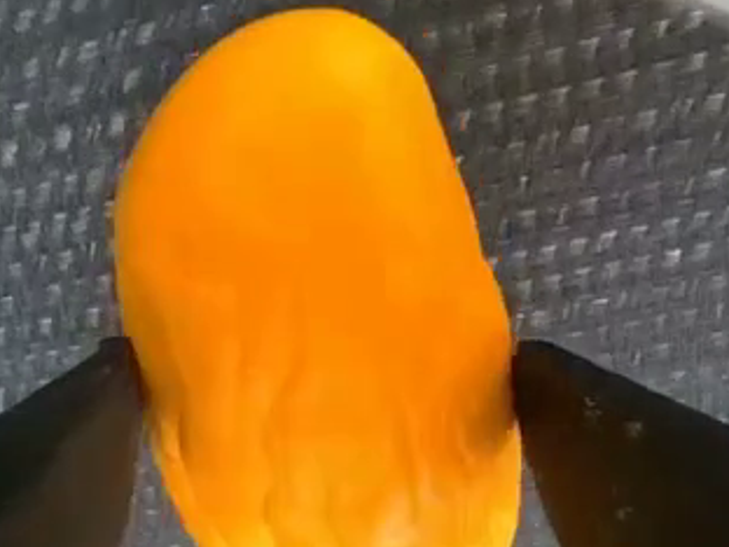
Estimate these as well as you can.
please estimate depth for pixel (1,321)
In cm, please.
14.5 centimetres.
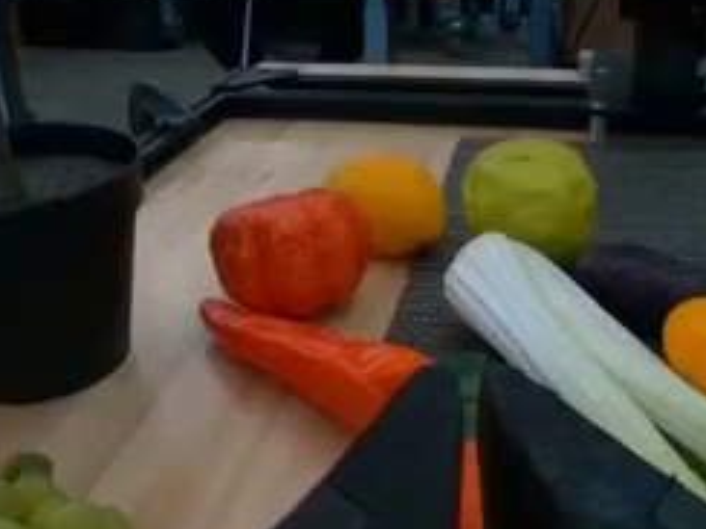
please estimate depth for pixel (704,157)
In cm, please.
63.7 centimetres.
